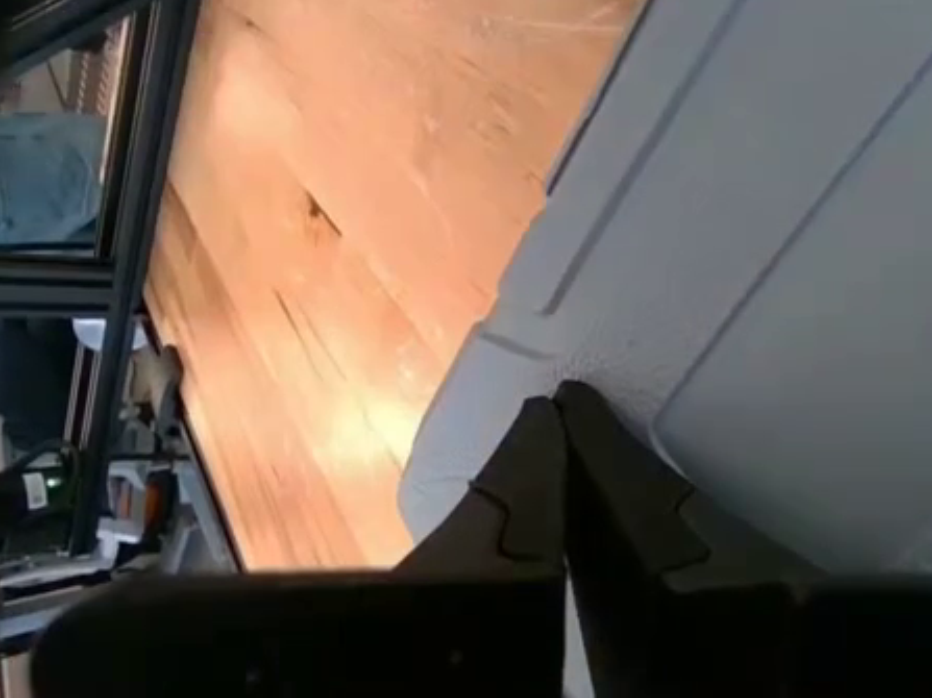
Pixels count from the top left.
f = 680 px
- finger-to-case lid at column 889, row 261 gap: 5.1 cm
